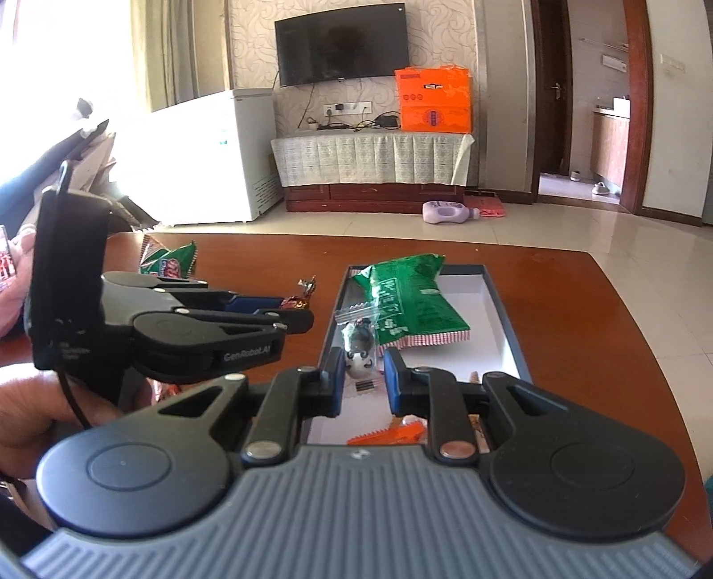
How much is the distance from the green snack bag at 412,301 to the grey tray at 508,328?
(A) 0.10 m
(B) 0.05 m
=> A
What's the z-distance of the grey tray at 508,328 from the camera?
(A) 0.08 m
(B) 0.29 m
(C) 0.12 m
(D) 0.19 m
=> B
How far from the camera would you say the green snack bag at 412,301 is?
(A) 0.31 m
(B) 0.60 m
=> A
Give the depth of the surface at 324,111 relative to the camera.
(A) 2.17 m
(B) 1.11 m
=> A
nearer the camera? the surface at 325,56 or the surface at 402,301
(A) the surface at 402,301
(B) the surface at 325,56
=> A
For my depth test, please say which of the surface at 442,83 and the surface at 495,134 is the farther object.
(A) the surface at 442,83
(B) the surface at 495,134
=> B
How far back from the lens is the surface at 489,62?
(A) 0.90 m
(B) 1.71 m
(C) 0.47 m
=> B
